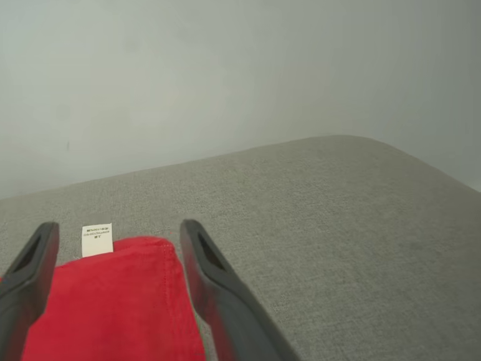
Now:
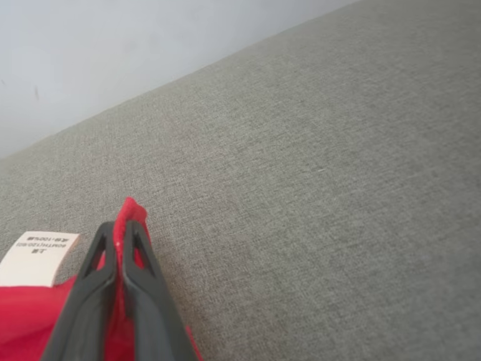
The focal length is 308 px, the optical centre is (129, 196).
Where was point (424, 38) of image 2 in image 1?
[339, 171]
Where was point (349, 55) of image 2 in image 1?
[292, 173]
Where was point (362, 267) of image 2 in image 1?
[269, 288]
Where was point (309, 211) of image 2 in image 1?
[246, 257]
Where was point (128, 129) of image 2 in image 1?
[140, 190]
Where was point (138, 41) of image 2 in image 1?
[152, 130]
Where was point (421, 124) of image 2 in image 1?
[320, 220]
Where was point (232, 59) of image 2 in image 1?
[218, 159]
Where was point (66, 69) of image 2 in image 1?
[94, 138]
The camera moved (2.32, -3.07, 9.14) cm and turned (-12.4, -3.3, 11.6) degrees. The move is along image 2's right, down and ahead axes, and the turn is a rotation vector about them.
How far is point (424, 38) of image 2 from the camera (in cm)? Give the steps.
Same point in image 1: (339, 171)
Lens distortion: too large to triangulate
Depth by eye ≈ 19.6 cm
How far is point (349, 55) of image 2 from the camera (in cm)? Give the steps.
Same point in image 1: (292, 173)
Lens distortion: too large to triangulate
Depth by eye ≈ 21.1 cm
